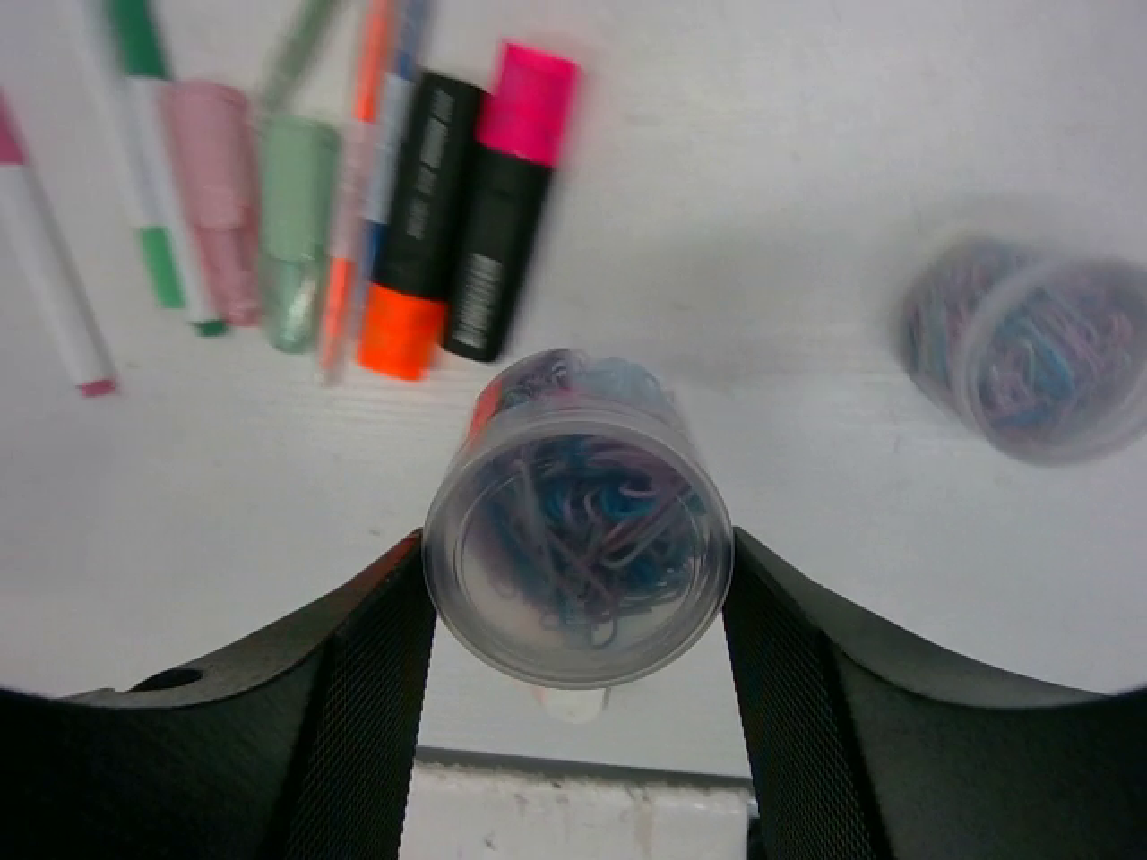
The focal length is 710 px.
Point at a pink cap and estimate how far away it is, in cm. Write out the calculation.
Pixel: (527, 106)
Endpoints: (514, 154), (544, 55)
Apparent size = √((544 - 514)² + (154 - 55)²) = 103 px
Real size ≈ 3.1 cm
Distance = focal length × real size / apparent size = 710 × 3.1 / 103 = 21.4 cm
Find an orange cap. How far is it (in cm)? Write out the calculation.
Pixel: (404, 323)
Endpoints: (389, 375), (409, 297)
Apparent size = √((409 - 389)² + (375 - 297)²) = 81 px
Real size ≈ 3.0 cm
Distance = focal length × real size / apparent size = 710 × 3.0 / 81 = 26.3 cm
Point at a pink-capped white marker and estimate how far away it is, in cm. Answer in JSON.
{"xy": [25, 219], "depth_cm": 27.0}
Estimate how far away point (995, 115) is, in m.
0.22
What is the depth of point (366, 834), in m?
0.09
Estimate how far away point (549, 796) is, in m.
0.33
